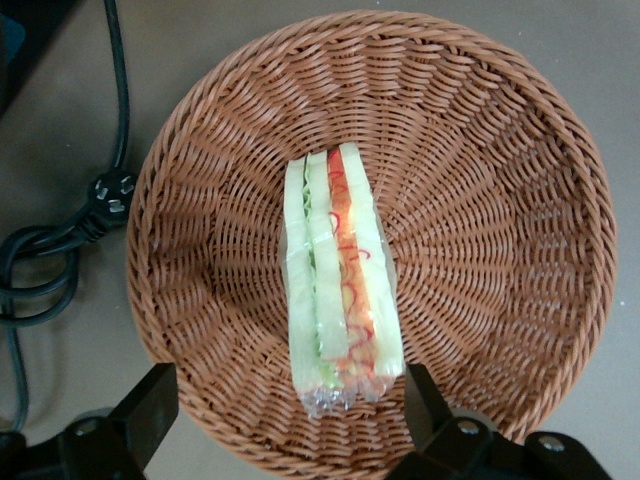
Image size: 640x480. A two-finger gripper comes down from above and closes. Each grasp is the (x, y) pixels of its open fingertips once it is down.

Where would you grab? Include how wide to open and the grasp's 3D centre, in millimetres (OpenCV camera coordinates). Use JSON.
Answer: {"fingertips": [[267, 314], [414, 300]], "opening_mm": 72, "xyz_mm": [9, 30, 190]}

